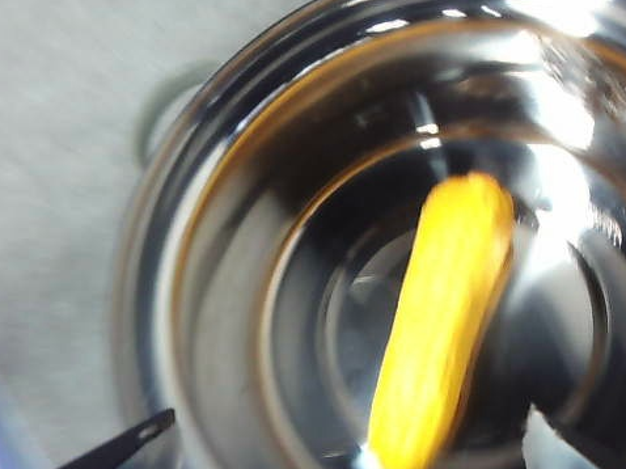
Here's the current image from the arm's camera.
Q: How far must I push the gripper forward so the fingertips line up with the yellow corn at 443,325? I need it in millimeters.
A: Approximately 104 mm.
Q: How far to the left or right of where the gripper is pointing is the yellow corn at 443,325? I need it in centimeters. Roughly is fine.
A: Probably 4 cm right.
